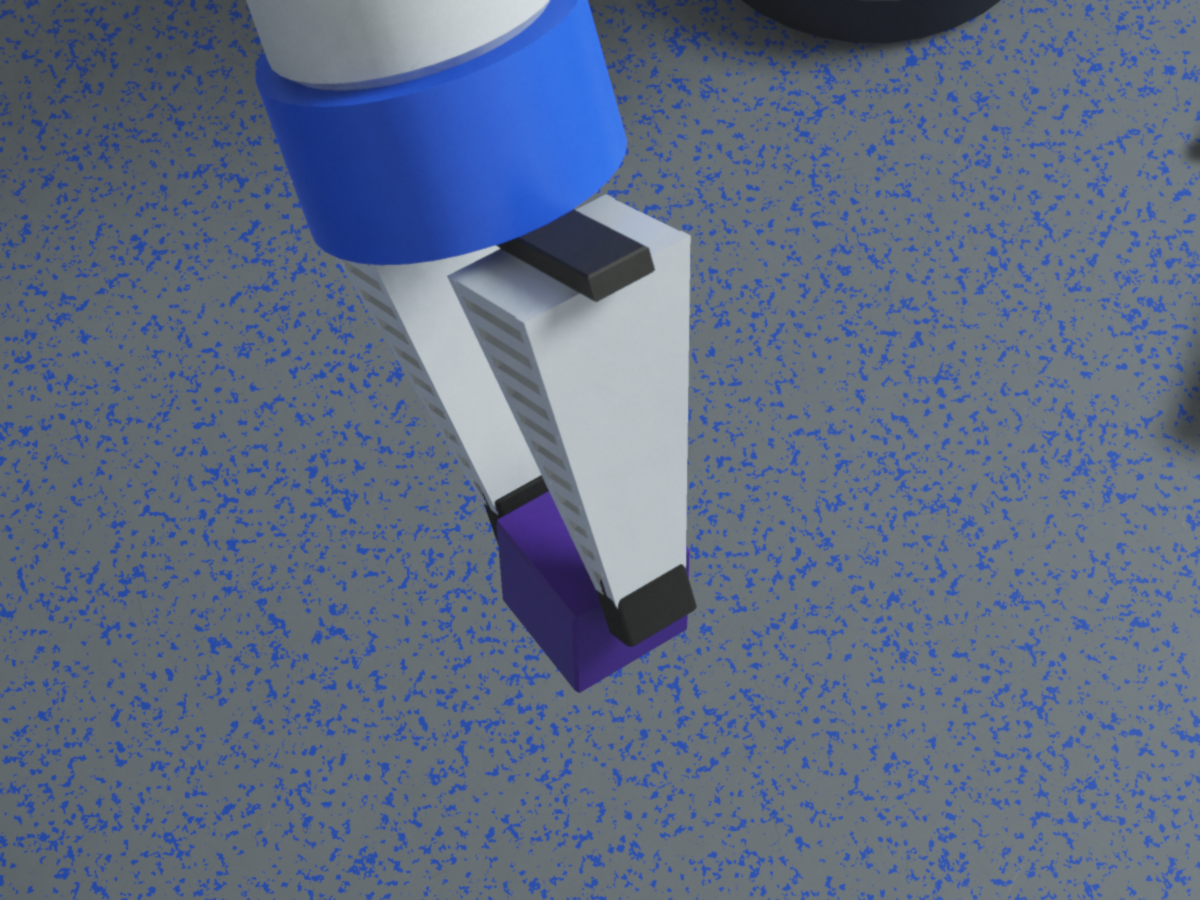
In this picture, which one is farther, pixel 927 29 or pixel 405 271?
pixel 927 29

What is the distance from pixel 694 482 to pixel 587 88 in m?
0.320

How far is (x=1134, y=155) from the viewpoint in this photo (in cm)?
81.9

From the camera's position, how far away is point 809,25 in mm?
830

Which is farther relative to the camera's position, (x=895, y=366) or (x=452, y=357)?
(x=895, y=366)

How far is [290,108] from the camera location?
46.0 centimetres

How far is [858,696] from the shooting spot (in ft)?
2.449

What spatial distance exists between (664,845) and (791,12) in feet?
0.980

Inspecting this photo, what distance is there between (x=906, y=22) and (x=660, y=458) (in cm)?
37.4

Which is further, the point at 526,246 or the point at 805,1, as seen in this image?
the point at 805,1

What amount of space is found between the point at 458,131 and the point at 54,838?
0.366 metres

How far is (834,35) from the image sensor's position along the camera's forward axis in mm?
831

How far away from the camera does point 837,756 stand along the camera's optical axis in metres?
0.739

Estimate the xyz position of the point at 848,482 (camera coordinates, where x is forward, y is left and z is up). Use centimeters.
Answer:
(77.4, -8.2, -1.1)

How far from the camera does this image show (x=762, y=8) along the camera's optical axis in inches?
32.86

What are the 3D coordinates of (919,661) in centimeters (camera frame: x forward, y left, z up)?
(75.0, -10.3, -6.8)

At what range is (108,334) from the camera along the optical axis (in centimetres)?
79.9

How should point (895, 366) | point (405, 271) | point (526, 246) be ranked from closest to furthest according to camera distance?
1. point (526, 246)
2. point (405, 271)
3. point (895, 366)

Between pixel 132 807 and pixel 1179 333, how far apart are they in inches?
14.97

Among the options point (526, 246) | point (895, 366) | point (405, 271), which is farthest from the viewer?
point (895, 366)

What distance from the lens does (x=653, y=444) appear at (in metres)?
0.490

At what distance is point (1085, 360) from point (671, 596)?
313 mm

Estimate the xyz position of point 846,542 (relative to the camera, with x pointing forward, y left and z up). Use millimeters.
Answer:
(766, -81, -30)
